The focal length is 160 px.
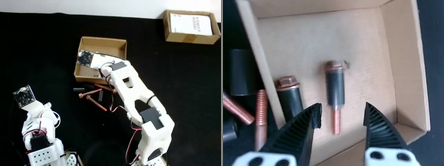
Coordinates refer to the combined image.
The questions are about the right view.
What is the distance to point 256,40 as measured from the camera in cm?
10.1

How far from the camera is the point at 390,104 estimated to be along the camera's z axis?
0.21 m

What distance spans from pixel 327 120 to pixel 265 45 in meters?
0.10

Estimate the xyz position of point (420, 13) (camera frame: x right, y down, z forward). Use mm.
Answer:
(128, -103, 229)

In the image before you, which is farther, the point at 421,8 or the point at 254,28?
the point at 421,8

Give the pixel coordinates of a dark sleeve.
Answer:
[335, 86]

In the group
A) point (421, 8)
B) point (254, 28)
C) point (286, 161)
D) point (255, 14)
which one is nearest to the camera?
point (286, 161)

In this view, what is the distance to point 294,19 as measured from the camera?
148 millimetres

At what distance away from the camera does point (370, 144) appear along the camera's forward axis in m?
0.09

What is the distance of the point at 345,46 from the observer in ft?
0.57

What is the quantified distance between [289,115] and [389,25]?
152 millimetres

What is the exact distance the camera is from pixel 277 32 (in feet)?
0.47

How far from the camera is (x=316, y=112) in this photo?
0.377 feet

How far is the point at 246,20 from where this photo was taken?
3.86 inches

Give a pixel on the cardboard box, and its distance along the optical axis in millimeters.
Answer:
(407, 69), 187 millimeters

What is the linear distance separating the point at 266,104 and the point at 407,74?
159 millimetres

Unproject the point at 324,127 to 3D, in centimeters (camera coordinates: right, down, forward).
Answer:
(-0.9, 4.8, 17.1)

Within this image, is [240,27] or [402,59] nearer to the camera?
[240,27]

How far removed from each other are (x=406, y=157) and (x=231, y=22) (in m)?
0.16
